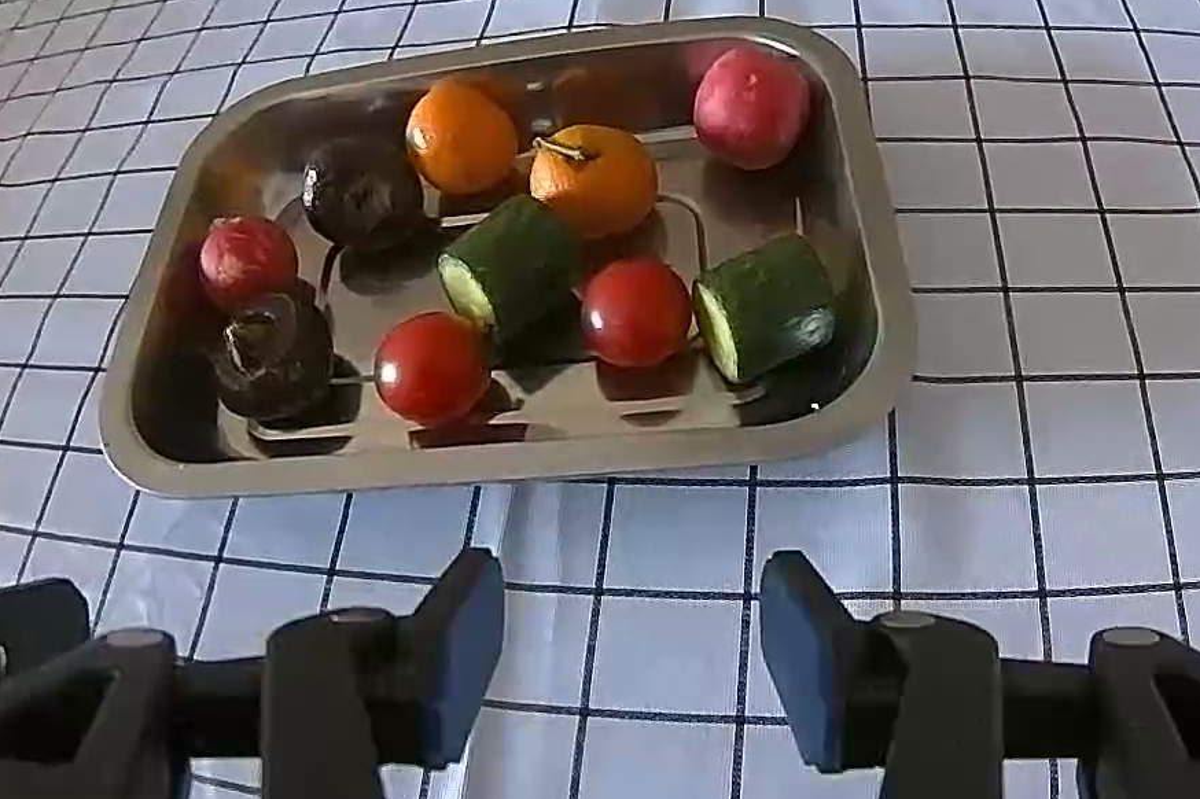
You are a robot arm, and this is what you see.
Q: Could a hand that only just wraps around the red tomato at pixel column 639, row 298 manage to wrap around the steel tray at pixel column 166, row 453?
[A] yes
[B] no
A: B
Q: Which of the red tomato at pixel column 639, row 298 or the steel tray at pixel column 166, row 453 would be the wrong answer to 'which is smaller in real life?'
[A] the steel tray
[B] the red tomato
A: A
